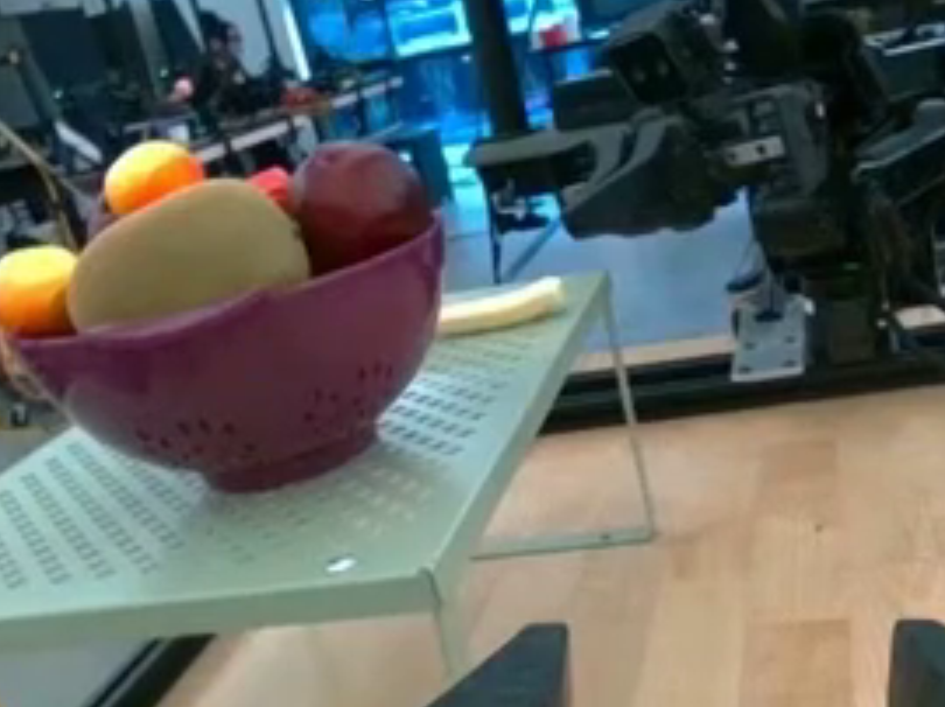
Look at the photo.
Q: If the kiwi were pushed directly away from the centre of the photo, which way would it move in the image, left or right?
a. left
b. right
A: a. left
Q: Which side should I shove the kiwi from, right or left, so it slides out of the frame across the closer side edge?
a. left
b. right
A: b. right
